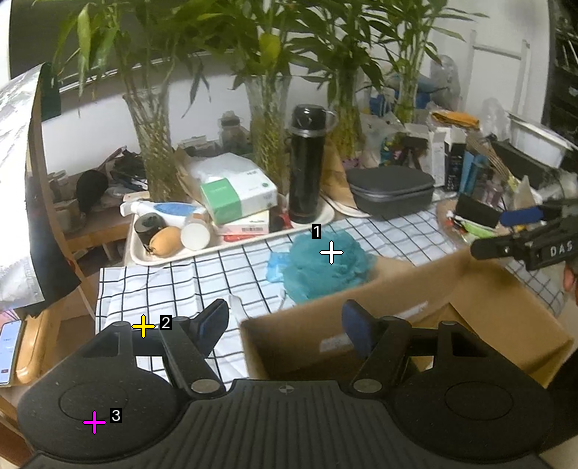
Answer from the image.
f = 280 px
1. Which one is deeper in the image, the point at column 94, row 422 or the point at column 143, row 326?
the point at column 143, row 326
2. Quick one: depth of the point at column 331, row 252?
approximately 13.0 inches
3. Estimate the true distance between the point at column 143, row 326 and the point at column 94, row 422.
approximately 14.8 inches
